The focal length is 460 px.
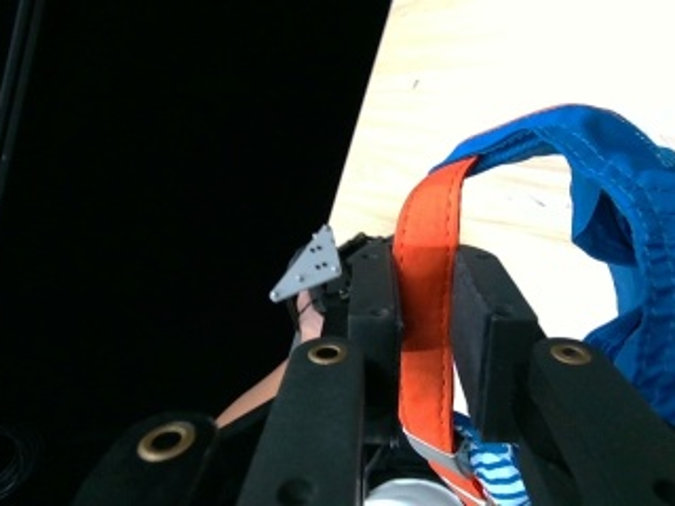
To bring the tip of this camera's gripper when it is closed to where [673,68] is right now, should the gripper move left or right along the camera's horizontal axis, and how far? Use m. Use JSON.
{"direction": "right", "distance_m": 0.262}

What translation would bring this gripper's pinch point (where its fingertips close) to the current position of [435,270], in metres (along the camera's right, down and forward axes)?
(0.005, -0.002, 0.003)

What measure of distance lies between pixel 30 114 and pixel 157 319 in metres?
0.569

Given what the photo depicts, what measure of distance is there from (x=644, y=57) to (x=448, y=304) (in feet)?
1.316

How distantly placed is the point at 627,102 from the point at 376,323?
1.382 ft

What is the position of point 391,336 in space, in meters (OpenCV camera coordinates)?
(0.009, 0.014, 0.078)

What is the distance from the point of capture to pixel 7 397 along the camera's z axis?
116.5cm

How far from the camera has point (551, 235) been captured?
16.68 inches

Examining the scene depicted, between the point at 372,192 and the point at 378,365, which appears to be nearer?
the point at 378,365

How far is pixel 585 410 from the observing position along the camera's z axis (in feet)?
0.187

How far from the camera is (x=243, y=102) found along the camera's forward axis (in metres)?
1.215

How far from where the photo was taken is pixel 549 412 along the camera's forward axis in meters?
0.062

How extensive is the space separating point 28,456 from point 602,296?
4.636 feet

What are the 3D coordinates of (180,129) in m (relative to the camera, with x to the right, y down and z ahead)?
(-0.380, -0.302, 1.161)

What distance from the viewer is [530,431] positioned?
0.236 ft

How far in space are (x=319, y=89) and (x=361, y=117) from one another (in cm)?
66.4

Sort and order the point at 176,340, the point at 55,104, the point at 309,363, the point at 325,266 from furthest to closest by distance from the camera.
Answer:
the point at 176,340, the point at 55,104, the point at 325,266, the point at 309,363

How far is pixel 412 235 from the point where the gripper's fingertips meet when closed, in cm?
1.3

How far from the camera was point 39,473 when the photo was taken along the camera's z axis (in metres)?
1.270

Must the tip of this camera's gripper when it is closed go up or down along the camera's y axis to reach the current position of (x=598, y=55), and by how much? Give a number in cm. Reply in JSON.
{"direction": "up", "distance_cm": 19.4}

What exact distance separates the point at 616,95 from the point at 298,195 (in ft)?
3.480

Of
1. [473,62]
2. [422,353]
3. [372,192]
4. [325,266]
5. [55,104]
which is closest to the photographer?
[422,353]

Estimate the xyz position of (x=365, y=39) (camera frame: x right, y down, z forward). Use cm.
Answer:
(8.6, -62.5, 133.1)

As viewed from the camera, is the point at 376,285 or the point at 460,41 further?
the point at 460,41

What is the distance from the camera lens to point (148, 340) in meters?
1.306

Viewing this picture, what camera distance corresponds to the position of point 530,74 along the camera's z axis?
1.535 feet
